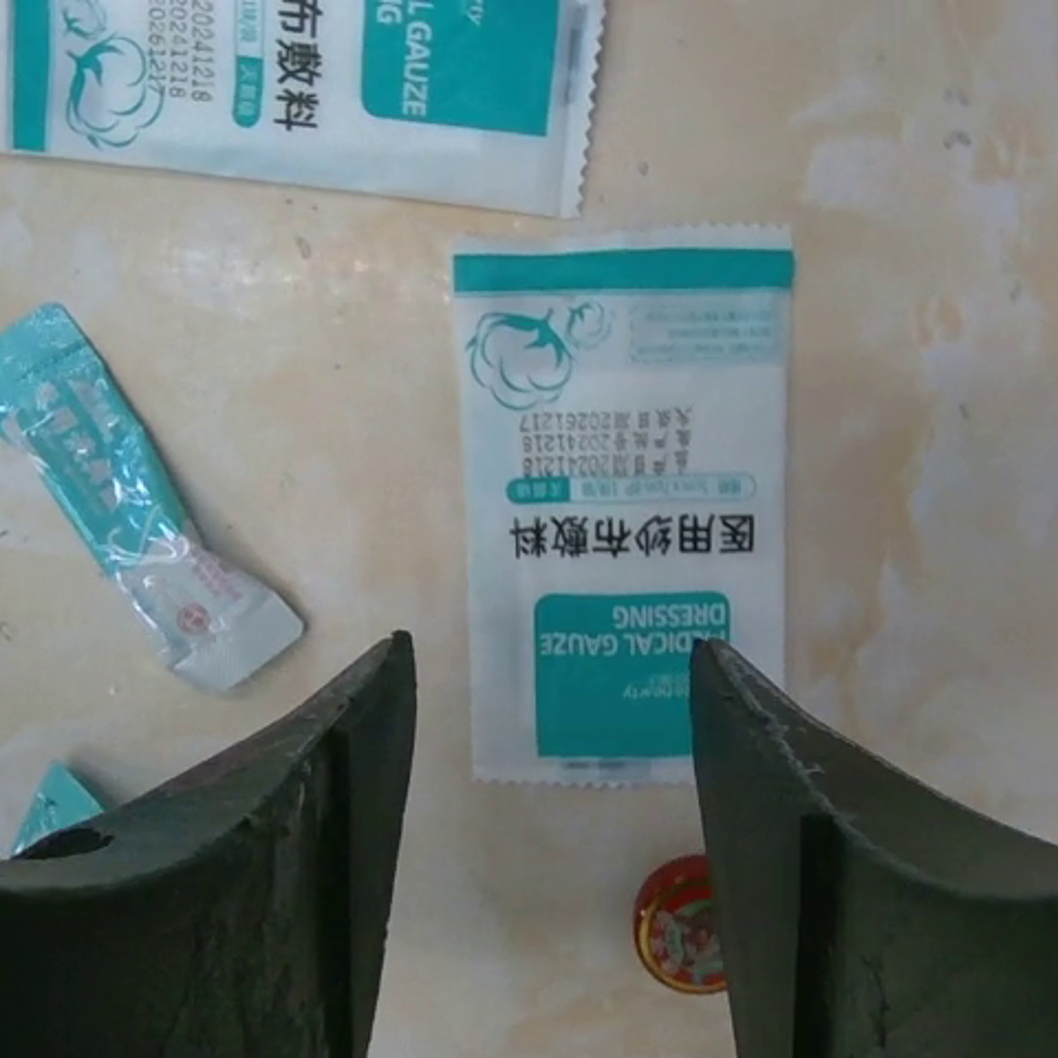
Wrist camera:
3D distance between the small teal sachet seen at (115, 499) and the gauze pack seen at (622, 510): 9.0cm
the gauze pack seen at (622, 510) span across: 5.7cm
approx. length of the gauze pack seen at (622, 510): 10.0cm
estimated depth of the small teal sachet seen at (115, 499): 16.8cm
